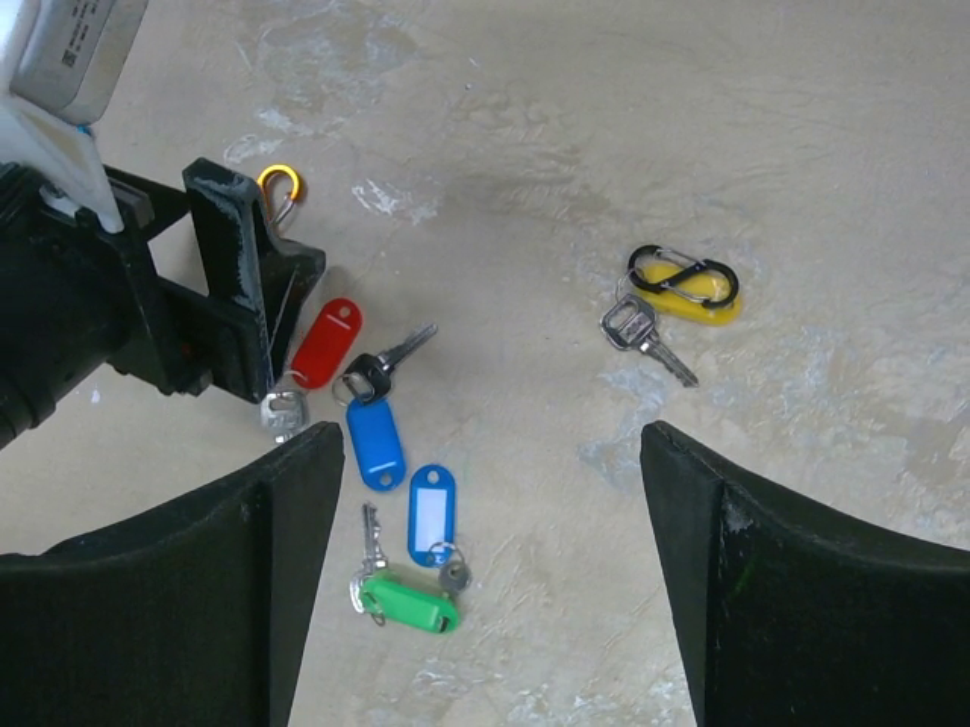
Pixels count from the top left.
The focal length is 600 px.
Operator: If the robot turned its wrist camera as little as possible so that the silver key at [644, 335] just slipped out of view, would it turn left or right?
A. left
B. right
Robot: A.
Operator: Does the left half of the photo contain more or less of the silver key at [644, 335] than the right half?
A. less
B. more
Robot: A.
